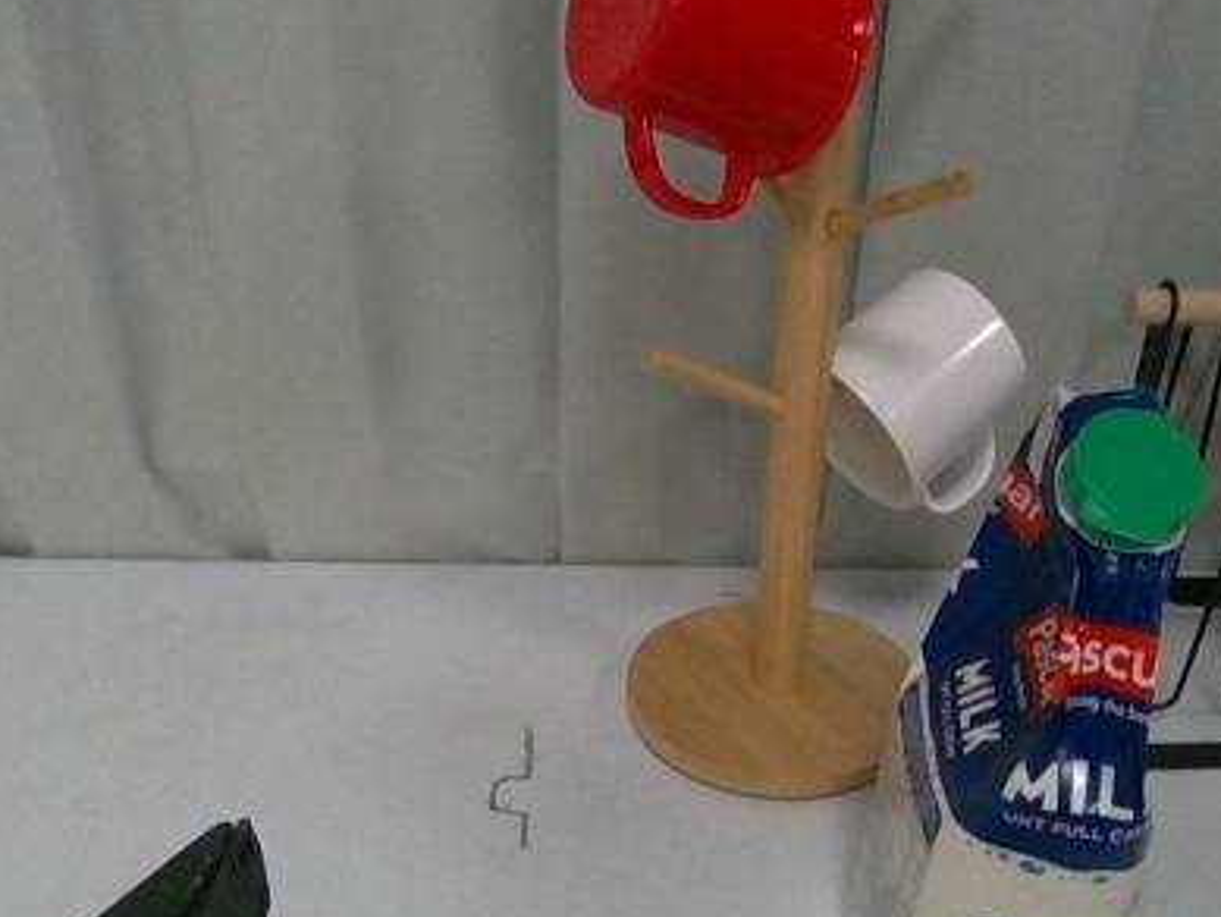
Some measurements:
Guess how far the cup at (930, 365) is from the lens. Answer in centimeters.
Approx. 45.3 cm.
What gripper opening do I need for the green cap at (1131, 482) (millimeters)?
Approx. 29 mm.
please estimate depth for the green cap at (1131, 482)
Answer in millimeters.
Approx. 271 mm.
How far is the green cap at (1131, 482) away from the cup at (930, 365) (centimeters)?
Approx. 19.0 cm.
